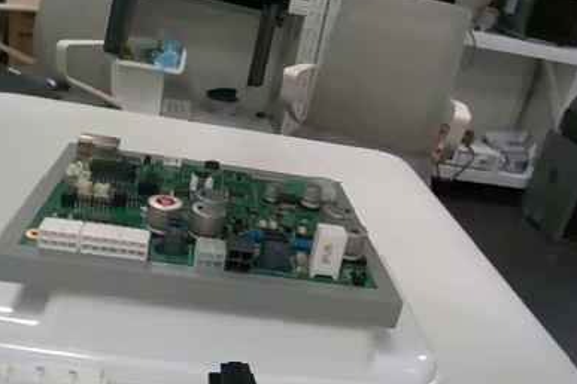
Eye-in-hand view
The white connector near [51, 231] measures 1.8 centimetres across.
The width of the white block near [330, 244] is 1.6 centimetres.
The maximum extent of the white block near [330, 244] is roughly 2.5 centimetres.
The camera is separated from the white connector near [51, 231] by 27.1 centimetres.
